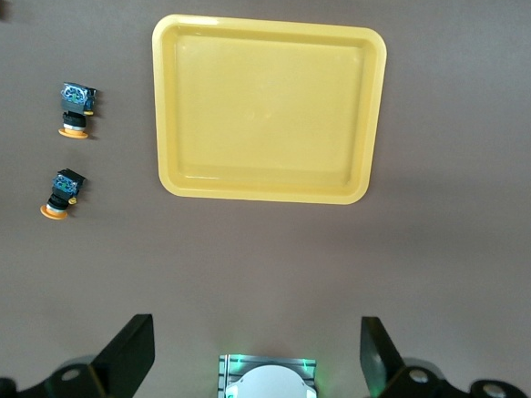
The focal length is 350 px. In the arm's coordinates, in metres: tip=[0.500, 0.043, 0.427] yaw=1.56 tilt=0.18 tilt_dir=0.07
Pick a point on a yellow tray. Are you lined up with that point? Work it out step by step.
Yellow tray: pixel (268, 108)
Spot straight below the gripper: (271, 156)
Error right in the picture ≈ -0.003 m
Error up in the picture ≈ 0.077 m
Picture right, in the arm's axes = (cos(yaw), sin(yaw)) = (cos(1.56), sin(1.56)) = (0.011, 1.000)
Picture up, in the arm's axes = (-sin(yaw), cos(yaw)) = (-1.000, 0.011)
Move = error right · picture right + error up · picture up = -0.003 · (0.011, 1.000) + 0.077 · (-1.000, 0.011) = (-0.077, -0.002) m
Goal = tip + move = (0.500, 0.043) + (-0.077, -0.002) = (0.423, 0.041) m
Length of the move = √((-0.077)² + (-0.002)²) = 0.077 m
Lined up (within 0.02 m)? 0.077 ≥ 0.02, so no
